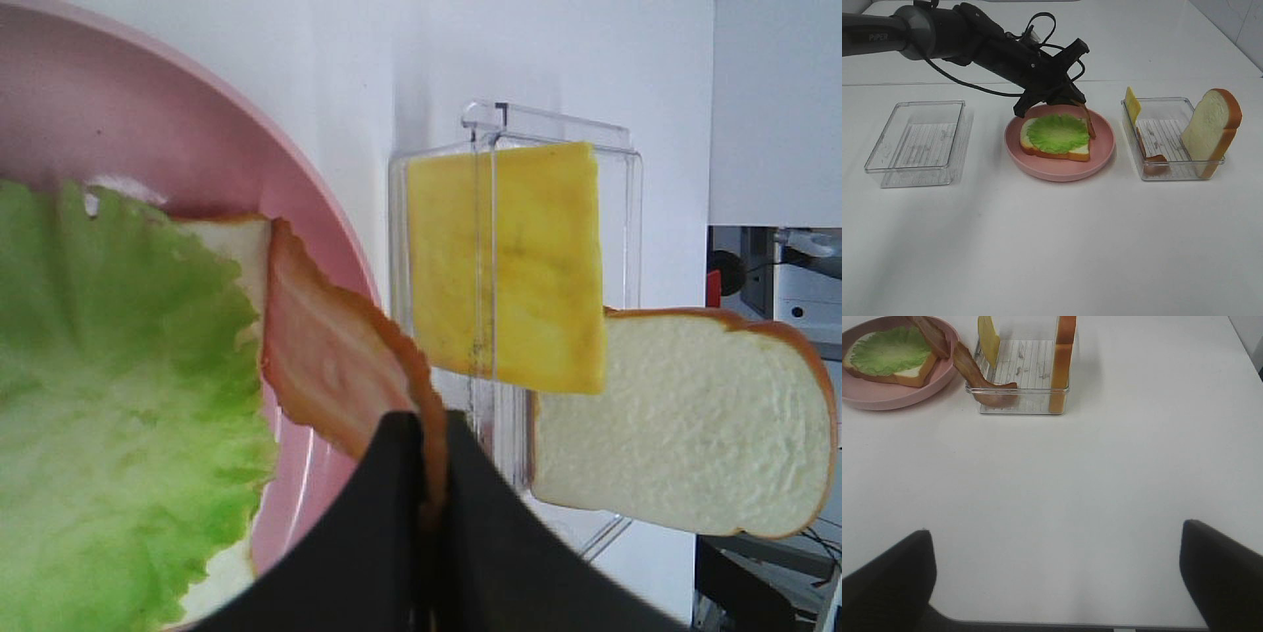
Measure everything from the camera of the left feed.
> Please identify which of pixel 608,555 and pixel 595,555 is nearest the camera.
pixel 595,555
> What is the distance between the camera and pixel 211,103, in metres? Leave out the unit.
0.163
> How far is pixel 764,599 from me, looking through this camera, in metres? Leave out the unit.
1.947
> Estimate depth: pixel 256,77. Answer in metres. Leave out the unit.
0.204
